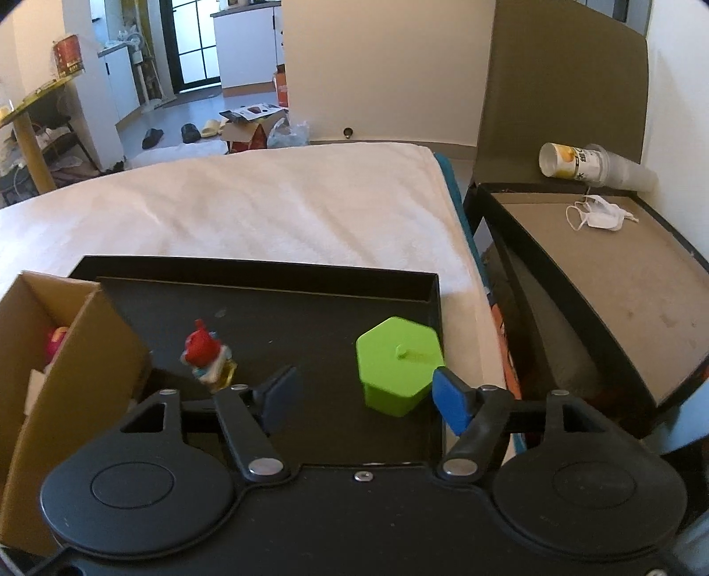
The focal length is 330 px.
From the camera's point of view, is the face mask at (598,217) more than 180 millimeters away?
Yes.
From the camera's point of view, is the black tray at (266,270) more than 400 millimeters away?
No.
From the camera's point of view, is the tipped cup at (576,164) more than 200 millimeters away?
Yes.
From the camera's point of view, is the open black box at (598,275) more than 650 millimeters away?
No.
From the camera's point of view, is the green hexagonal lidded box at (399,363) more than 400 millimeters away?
No.
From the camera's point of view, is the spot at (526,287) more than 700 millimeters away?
No.
